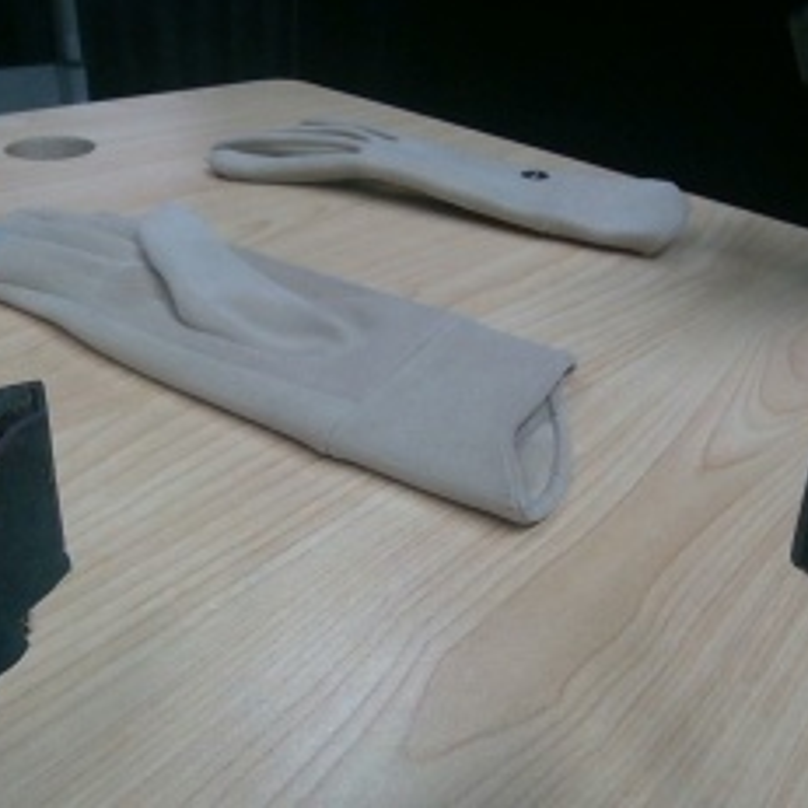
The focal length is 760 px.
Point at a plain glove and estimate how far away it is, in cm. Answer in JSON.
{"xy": [281, 344], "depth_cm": 25.2}
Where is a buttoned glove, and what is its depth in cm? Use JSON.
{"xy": [473, 180], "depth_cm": 38.0}
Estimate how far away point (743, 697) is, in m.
0.155
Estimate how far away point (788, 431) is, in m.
0.238
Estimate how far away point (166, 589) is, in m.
0.170
